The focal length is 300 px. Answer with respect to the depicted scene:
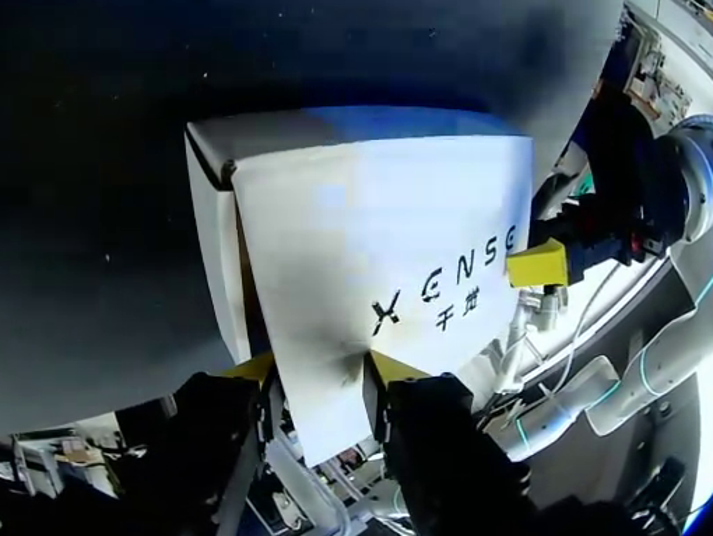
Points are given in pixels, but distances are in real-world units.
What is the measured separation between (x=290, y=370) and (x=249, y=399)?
0.02 metres

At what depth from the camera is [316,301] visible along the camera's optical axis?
89mm

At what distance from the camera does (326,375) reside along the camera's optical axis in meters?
0.11

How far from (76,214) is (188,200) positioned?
4.5 centimetres

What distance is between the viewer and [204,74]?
0.07 meters

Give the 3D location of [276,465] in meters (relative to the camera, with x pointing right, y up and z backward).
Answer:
(-0.249, -0.678, -0.814)

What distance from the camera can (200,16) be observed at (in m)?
0.05

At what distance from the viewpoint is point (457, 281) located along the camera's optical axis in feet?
0.47

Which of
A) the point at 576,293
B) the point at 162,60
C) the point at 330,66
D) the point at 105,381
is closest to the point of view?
the point at 162,60

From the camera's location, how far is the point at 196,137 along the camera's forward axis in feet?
0.24

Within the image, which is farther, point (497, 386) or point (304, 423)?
point (497, 386)

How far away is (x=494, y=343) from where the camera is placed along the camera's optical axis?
1683mm

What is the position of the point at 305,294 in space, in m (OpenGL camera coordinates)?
(-0.015, -0.008, -0.086)

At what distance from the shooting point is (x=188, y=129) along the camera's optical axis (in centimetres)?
7.5

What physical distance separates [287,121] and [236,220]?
40 mm

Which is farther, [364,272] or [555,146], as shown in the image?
[555,146]

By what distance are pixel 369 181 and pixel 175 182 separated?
6.9cm

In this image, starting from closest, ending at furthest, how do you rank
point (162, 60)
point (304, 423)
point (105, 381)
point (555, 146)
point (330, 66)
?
point (162, 60) → point (330, 66) → point (304, 423) → point (105, 381) → point (555, 146)

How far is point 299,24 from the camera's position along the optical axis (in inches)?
2.80

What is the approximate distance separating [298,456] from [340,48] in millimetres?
984

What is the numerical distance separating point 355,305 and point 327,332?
0.01 metres

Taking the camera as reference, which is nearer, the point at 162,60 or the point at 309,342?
the point at 162,60

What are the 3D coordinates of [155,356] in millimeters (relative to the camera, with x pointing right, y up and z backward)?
(-128, -61, -155)
